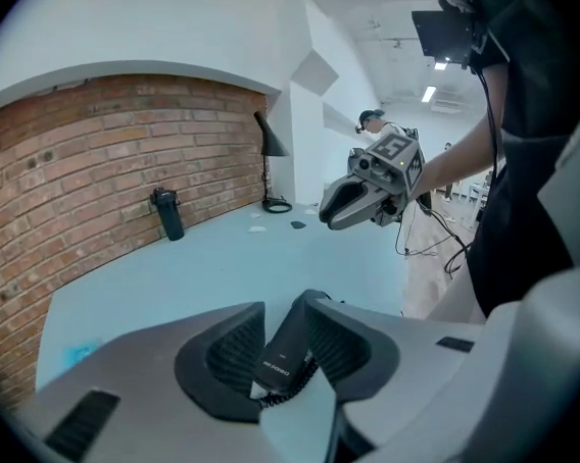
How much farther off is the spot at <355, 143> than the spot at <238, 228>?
74.6 inches
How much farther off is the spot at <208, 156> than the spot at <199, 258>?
7.3 inches
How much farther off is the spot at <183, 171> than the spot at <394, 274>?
7.7 inches
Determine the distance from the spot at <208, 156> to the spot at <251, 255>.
20.7 inches
